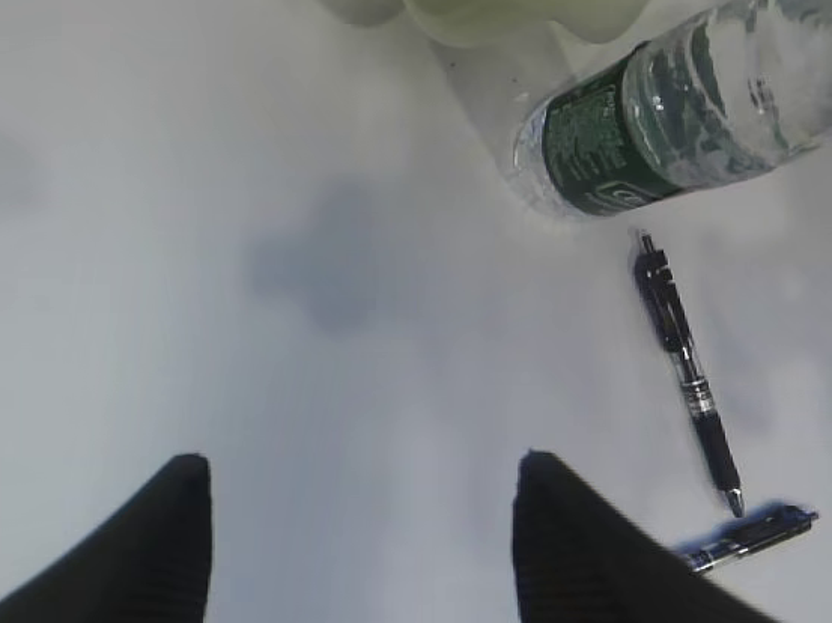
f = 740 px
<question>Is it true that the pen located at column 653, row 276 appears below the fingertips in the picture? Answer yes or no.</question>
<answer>no</answer>
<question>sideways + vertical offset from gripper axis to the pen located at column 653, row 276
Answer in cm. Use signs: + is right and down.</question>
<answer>(+14.3, +4.0)</answer>
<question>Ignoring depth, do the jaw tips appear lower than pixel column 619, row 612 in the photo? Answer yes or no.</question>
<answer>no</answer>
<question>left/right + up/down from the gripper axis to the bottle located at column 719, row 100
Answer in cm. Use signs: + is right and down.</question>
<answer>(+11.7, -5.0)</answer>
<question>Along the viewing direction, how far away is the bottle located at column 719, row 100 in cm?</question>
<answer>24.3</answer>
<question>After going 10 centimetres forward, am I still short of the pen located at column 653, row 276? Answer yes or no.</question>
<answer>yes</answer>
